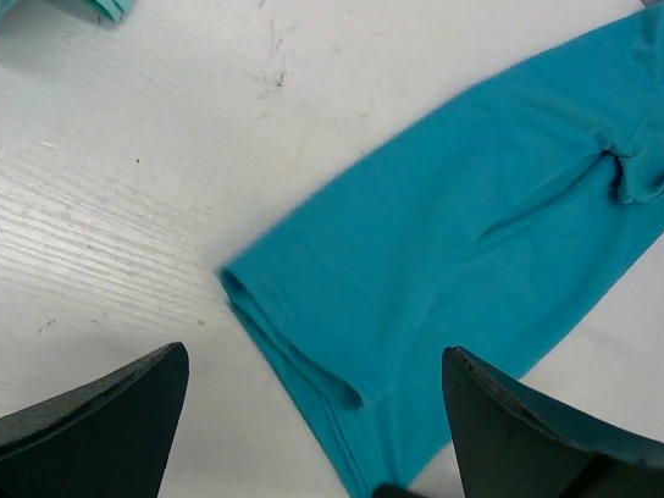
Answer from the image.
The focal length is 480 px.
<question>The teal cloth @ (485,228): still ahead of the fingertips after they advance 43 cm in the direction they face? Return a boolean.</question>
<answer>False</answer>
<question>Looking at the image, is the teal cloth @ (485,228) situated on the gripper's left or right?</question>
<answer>right</answer>
